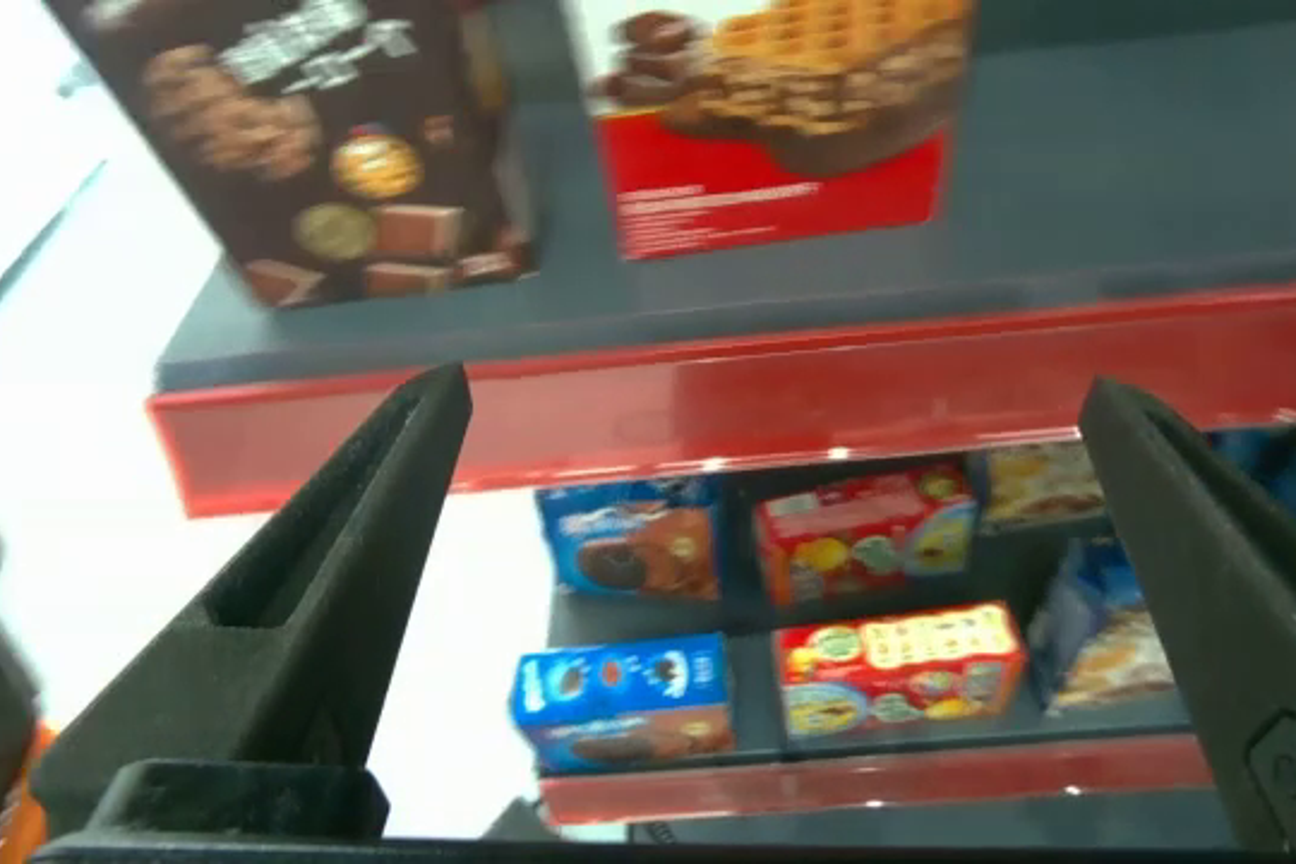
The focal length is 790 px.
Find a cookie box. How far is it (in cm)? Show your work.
Pixel: (882, 673)
Opposite edges: (782, 683), (1023, 655)
Span in pixels = sqrt((1023 - 782)^2 + (683 - 655)^2) = 243 px
Physical span: about 14.6 cm
Depth = focal length * physical span / span in pixels = 790 * 14.6 / 243 = 47.5 cm
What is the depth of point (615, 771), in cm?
52.6
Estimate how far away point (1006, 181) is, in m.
0.258
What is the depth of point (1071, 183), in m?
0.254
